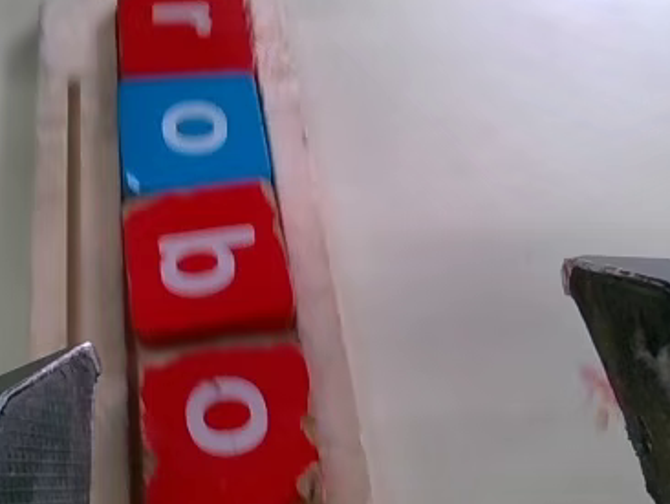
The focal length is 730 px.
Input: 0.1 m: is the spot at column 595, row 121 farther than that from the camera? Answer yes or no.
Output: Yes
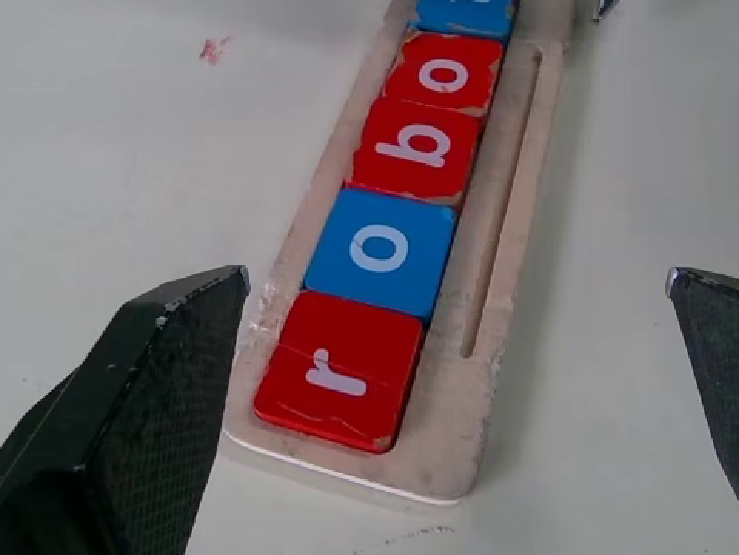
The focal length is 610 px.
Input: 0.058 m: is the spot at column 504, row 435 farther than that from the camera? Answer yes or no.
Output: Yes
